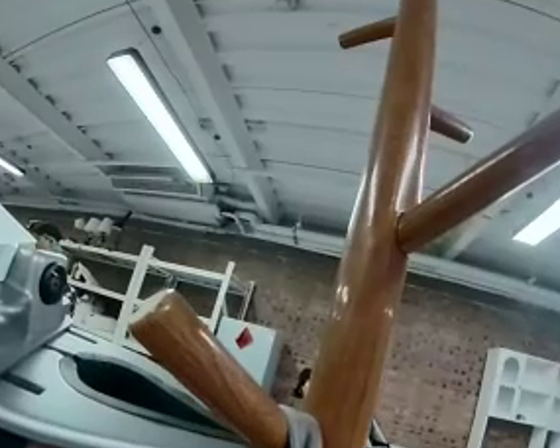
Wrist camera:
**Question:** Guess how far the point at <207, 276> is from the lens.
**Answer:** 262.2 centimetres

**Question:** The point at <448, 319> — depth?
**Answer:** 249.8 centimetres

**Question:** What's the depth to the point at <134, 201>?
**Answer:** 345.5 centimetres

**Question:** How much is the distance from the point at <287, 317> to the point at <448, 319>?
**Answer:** 162.2 centimetres

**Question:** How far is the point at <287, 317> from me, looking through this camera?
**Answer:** 282.0 centimetres

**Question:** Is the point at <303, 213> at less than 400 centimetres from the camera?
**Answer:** yes

